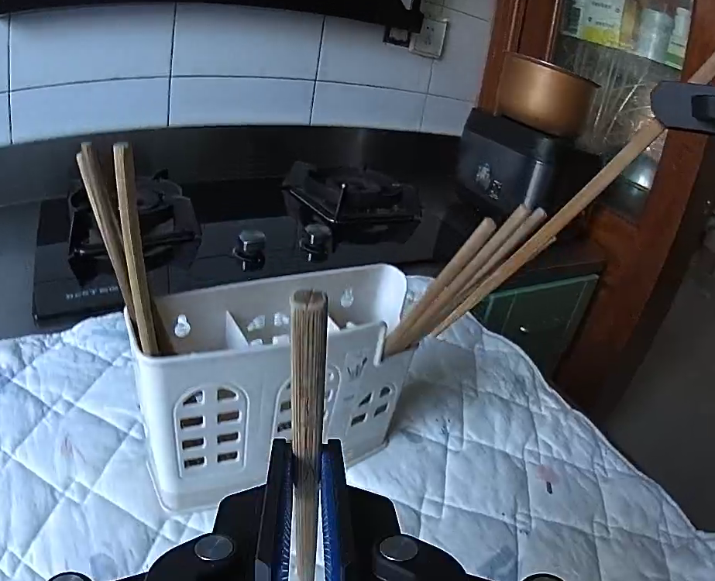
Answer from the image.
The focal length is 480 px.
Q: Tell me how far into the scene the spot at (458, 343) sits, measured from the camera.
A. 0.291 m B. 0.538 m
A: B. 0.538 m
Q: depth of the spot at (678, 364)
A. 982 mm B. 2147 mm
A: B. 2147 mm
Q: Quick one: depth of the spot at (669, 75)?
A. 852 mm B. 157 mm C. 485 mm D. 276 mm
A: A. 852 mm
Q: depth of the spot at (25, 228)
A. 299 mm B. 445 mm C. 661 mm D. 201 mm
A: C. 661 mm
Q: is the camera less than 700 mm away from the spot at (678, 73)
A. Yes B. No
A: B. No
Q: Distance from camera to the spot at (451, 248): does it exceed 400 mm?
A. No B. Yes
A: B. Yes
